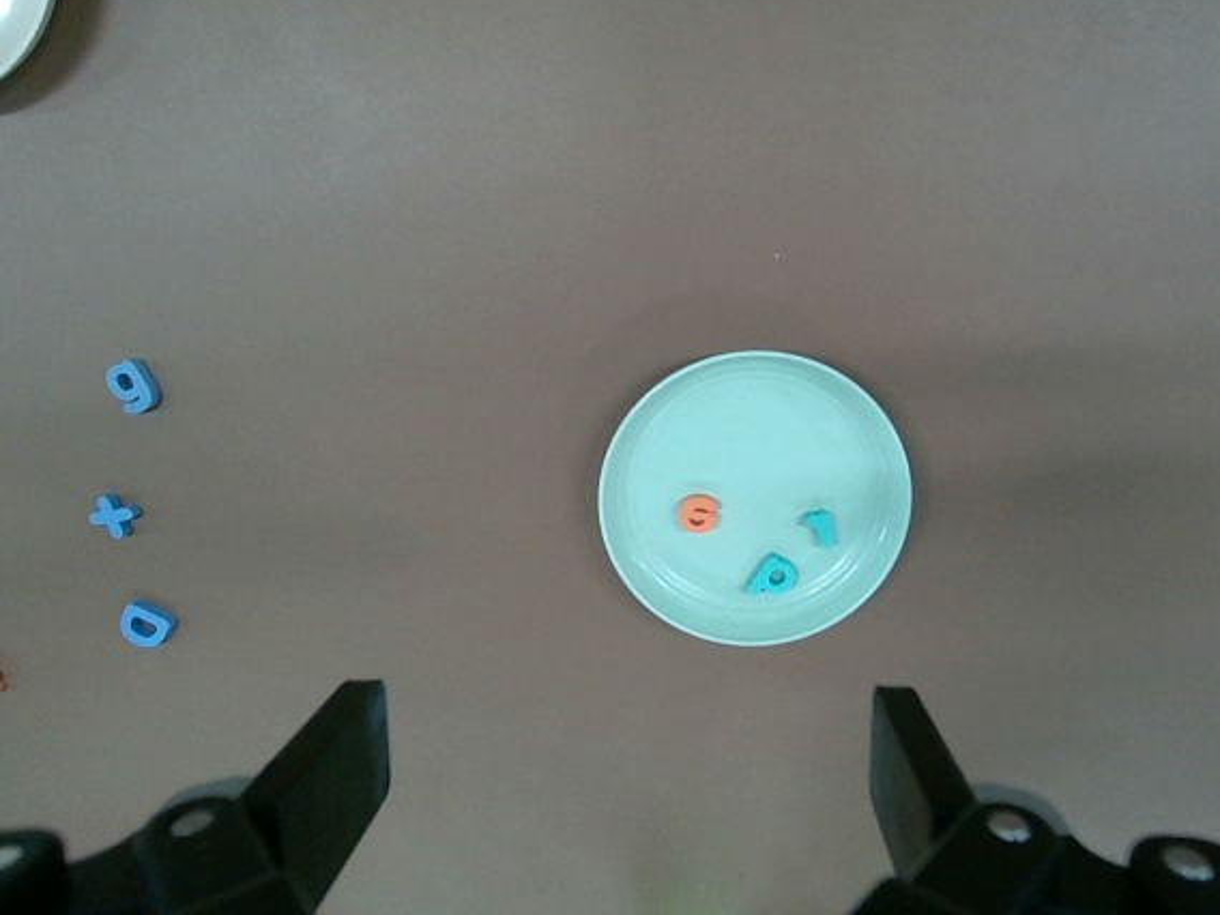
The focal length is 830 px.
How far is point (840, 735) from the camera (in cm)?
59.5
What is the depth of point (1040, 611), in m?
0.569
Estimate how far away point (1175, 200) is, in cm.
50.3
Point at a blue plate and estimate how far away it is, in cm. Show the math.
Location: (770, 437)
Endpoints: (600, 499), (911, 499)
Size in pixels = 911 − 600 = 311 px
True size ≈ 19.8 cm
Depth = focal length × true size / size in pixels = 830 × 19.8 / 311 = 52.8 cm
